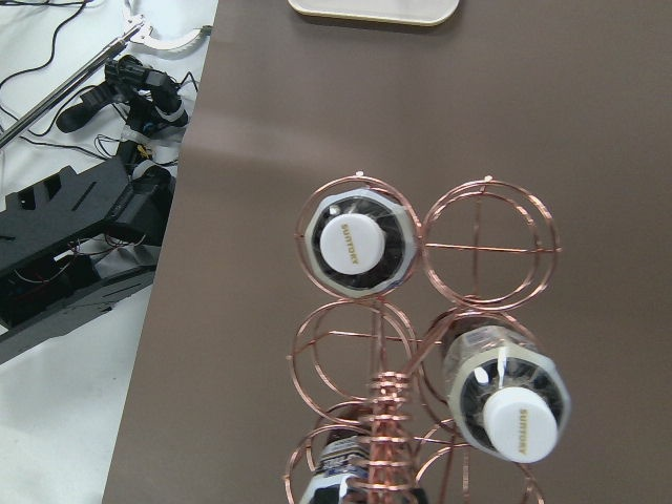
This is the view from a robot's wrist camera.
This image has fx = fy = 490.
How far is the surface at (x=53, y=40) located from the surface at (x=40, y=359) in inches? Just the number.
21.4
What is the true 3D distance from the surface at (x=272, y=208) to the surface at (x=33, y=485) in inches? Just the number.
25.5
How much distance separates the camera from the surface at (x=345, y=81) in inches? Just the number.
24.7
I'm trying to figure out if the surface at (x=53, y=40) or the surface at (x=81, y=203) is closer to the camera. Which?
surface at (x=81, y=203)
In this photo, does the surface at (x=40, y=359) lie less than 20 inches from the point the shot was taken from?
no
